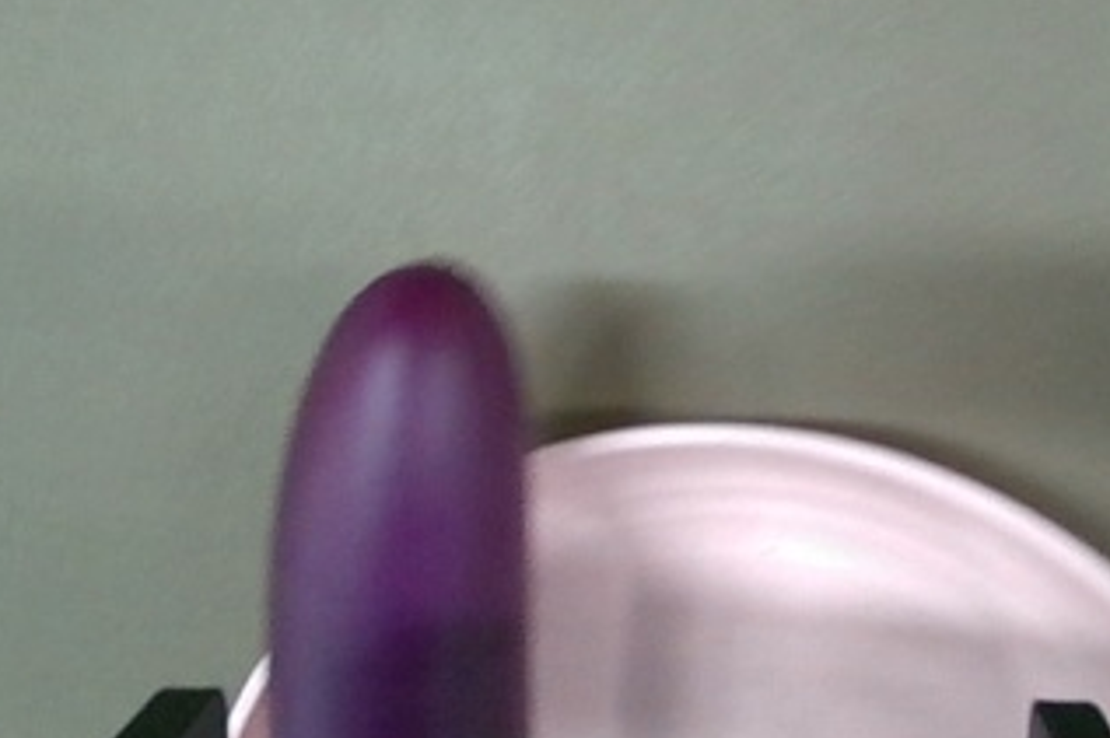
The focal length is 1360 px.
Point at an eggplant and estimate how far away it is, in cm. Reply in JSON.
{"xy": [414, 673], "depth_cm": 18.9}
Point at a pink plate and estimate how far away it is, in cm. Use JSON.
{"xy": [810, 708], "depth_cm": 24.1}
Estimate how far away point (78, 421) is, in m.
0.272
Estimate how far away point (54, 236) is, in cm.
27.1
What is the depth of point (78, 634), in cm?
27.5
